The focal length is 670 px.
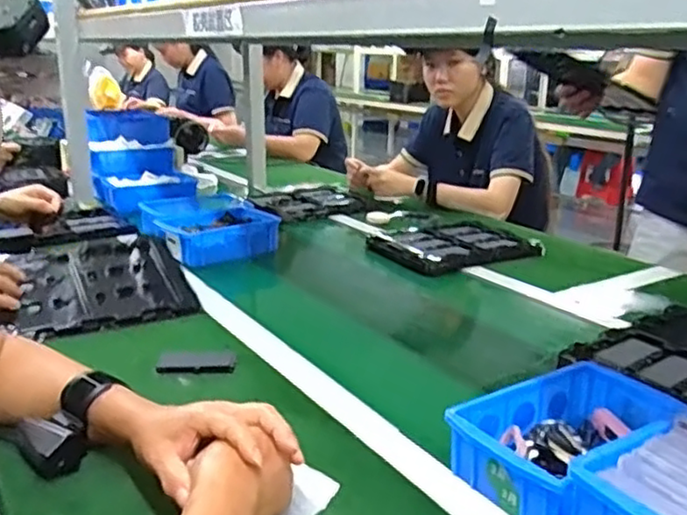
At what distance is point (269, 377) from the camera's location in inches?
30.99

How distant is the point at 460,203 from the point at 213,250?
66.1 centimetres

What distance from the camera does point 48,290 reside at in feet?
3.184

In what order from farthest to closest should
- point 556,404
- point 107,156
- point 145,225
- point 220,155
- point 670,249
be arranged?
1. point 220,155
2. point 107,156
3. point 670,249
4. point 145,225
5. point 556,404

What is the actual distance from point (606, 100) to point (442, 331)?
0.778 metres

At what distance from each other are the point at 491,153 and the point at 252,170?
656mm

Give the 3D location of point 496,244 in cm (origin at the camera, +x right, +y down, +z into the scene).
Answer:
(28.6, -2.4, 124.5)

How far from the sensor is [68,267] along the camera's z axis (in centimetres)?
103.4

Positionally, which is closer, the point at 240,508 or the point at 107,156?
the point at 240,508

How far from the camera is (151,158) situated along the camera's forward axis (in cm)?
170.8

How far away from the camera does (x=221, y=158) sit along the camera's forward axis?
2442mm

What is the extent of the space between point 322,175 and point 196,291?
1361 millimetres

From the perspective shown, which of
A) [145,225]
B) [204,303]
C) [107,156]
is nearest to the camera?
[204,303]

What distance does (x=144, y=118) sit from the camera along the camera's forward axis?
1936 mm

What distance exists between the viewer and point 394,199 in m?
1.669

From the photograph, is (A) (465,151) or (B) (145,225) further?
(A) (465,151)

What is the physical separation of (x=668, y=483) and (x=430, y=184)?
121.3 centimetres

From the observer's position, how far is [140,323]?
0.929 metres

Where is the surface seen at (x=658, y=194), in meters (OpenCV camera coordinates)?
(0.715, -0.143, 1.489)

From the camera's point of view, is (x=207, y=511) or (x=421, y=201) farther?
(x=421, y=201)

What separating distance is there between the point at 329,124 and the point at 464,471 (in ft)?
6.690

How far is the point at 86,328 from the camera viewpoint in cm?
90.9

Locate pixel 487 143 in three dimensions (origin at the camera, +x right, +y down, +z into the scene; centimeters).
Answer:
(36.6, -29.1, 169.1)
